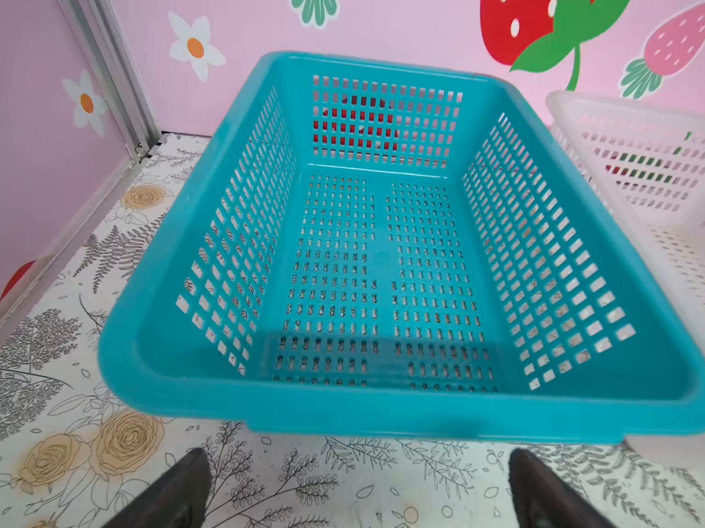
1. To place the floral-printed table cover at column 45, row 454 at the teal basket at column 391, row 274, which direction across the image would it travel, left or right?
right
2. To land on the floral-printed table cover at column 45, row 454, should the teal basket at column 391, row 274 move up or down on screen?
down
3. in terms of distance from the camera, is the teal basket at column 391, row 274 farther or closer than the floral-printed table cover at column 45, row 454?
farther
